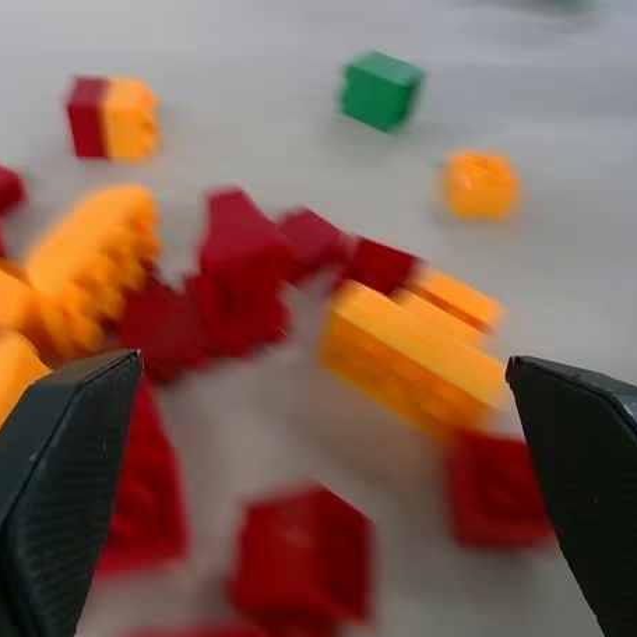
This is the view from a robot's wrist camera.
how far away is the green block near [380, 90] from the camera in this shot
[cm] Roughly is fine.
I'd estimate 32 cm.
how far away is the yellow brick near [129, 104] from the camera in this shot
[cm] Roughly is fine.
I'd estimate 27 cm.
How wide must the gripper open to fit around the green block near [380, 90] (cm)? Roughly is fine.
I'd estimate 4 cm.
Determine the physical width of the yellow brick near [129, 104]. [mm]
About 26 mm across.
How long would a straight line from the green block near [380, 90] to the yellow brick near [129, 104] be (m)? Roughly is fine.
Best guess: 0.14 m.
